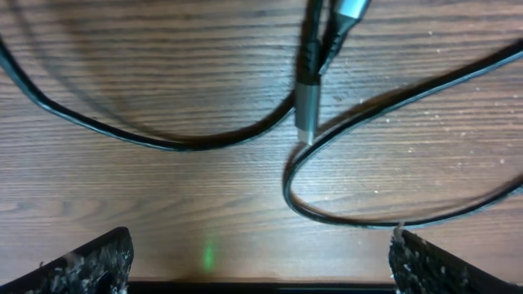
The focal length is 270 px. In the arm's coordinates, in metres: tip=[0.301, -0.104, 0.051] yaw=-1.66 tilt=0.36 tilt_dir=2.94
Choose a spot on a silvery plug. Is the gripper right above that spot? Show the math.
Silvery plug: pixel (306, 110)
Going straight down, the gripper lands at: (266, 132)
Offset right in the image ≈ 0.017 m
Offset up in the image ≈ 0.025 m
Image right, in the arm's axes = (cos(yaw), sin(yaw)) = (cos(-1.66), sin(-1.66)) = (-0.089, -0.996)
Image up, in the arm's axes = (-sin(yaw), cos(yaw)) = (0.996, -0.089)
Move = offset right × image right + offset up × image up = 0.017 × (-0.089, -0.996) + 0.025 × (0.996, -0.089) = (0.023, -0.019) m
Goal = tip + move = (0.301, -0.104) + (0.023, -0.019) = (0.324, -0.123) m
Length of the move = √(0.023² + (-0.019)²) = 0.030 m
Lined up (within 0.02 m)? 0.030 ≥ 0.02, so no
